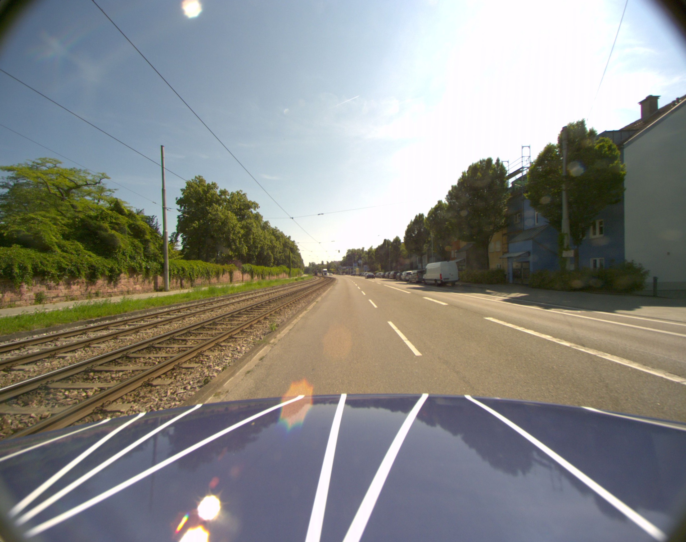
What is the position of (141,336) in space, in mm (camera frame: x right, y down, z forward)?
(-5974, 1842, 7099)

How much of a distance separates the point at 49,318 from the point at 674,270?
31.7 metres

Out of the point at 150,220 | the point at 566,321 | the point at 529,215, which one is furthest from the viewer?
the point at 150,220

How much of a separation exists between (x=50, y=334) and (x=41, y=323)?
70 centimetres

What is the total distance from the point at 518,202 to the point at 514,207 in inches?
31.9

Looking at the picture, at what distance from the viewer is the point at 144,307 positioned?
33.5ft

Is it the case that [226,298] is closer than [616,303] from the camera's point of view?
No

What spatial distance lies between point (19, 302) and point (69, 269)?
225 centimetres

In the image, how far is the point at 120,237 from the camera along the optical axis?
52.4 feet

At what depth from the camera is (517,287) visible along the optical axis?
2003 cm

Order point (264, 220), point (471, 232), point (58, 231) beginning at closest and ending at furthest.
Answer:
point (58, 231) → point (471, 232) → point (264, 220)

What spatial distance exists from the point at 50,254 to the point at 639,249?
33702 mm

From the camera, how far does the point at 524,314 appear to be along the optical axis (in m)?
8.60

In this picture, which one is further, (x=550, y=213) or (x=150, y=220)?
(x=150, y=220)

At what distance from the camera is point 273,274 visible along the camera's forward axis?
54.1m

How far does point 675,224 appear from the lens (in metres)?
15.3

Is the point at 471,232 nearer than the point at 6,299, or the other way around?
the point at 6,299

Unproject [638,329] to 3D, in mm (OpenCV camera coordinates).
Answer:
(8005, 1510, 6551)

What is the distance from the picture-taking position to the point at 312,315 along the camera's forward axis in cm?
946

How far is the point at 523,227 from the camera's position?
24.4 m

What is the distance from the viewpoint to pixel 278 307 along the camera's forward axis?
40.8 feet

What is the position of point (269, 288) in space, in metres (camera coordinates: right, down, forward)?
(-7.93, 1.53, 25.68)

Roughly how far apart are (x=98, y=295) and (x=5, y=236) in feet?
15.1
